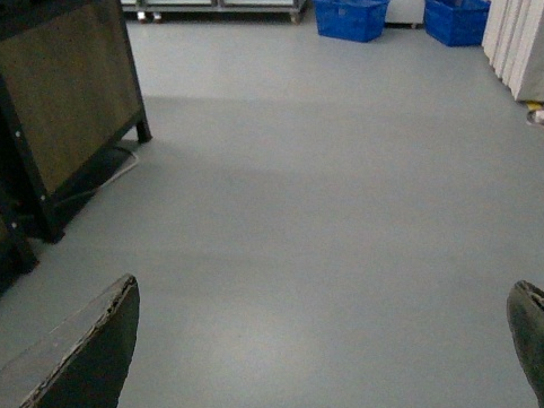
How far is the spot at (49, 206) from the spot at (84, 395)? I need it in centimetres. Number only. 128.8
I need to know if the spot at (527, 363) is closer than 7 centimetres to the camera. Nope
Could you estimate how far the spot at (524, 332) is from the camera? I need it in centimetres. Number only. 9.2
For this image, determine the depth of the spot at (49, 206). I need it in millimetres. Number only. 1232
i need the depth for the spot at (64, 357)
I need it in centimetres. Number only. 7.3
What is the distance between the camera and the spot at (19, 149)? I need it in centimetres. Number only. 110.7
